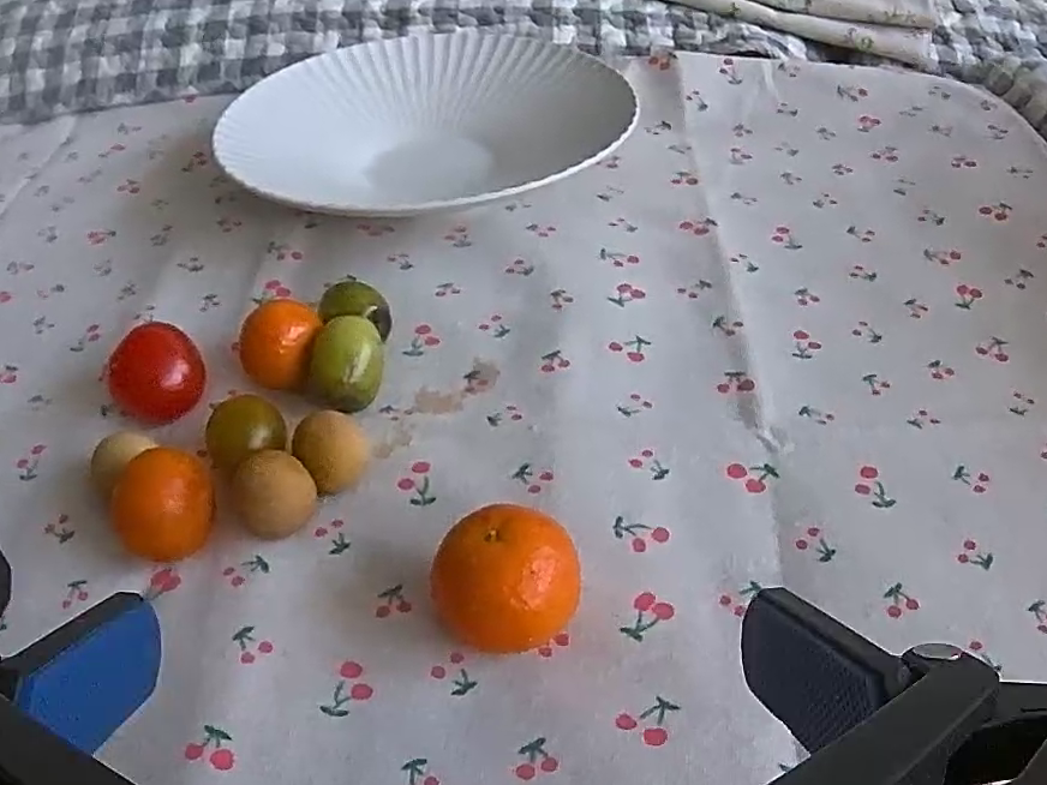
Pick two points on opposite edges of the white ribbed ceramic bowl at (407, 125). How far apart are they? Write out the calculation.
Real span: about 21.0 cm
Edge pixels: (214, 145), (636, 103)
Apparent span = sqrt((636 - 214)^2 + (145 - 103)^2) = 424 px
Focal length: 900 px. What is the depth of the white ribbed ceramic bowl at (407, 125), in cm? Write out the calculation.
Depth = focal length * real span / apparent span = 900 * 21.0 / 424 = 44.6 cm
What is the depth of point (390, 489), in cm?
29.6
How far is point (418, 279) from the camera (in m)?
0.387
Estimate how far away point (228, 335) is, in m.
0.368
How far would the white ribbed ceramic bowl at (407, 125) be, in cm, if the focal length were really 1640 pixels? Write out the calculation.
Depth = focal length * real span / apparent span = 1640 * 21.0 / 424 = 81.2 cm
